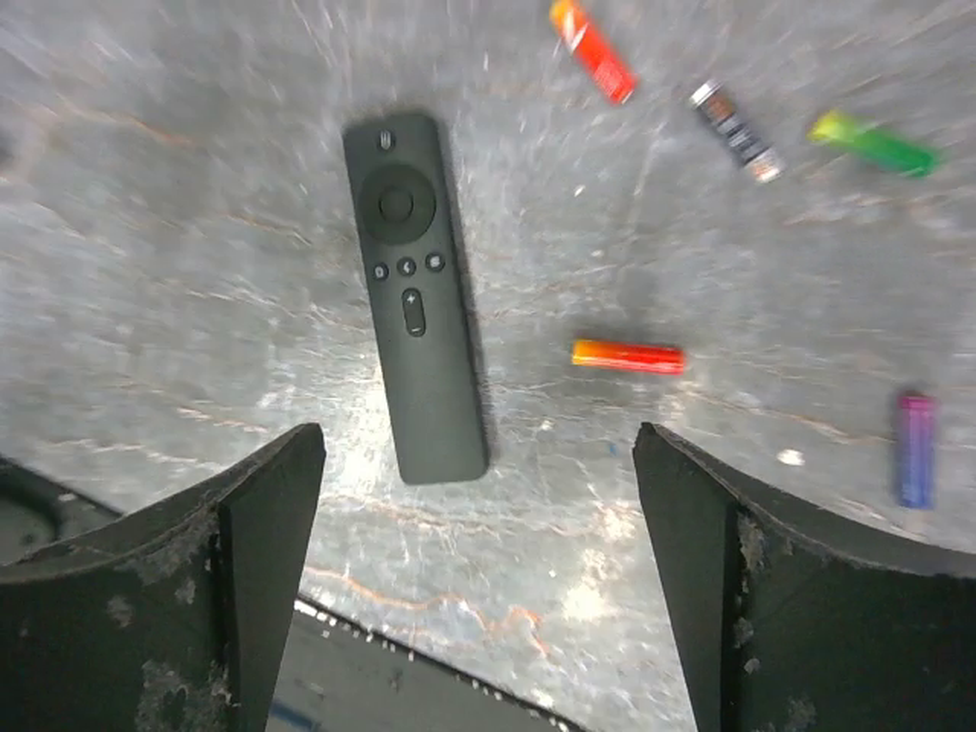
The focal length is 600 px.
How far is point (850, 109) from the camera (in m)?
0.215
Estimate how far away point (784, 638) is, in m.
0.079
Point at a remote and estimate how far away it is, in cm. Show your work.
Position in the image: (398, 176)
Opposite edges: (387, 116), (448, 481)
Span in the image = √((448 - 387)² + (481 - 116)²) = 370 px
Real span ≈ 14.8 cm
Distance = focal length · real span / span in the image = 600 · 14.8 / 370 = 24.0 cm
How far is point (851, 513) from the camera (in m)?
0.235
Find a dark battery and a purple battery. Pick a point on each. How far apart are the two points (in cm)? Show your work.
Dark battery: at (717, 107), depth ≈ 21.5 cm
Purple battery: at (917, 407), depth ≈ 21.9 cm
Offset in the image plane ≈ 13.3 cm
Depth offset = 21.9 - 21.5 = 0.4 cm
Distance = √(offset in the image plane² + depth offset²) = √(13.3² + 0.4²) = 13.3 cm
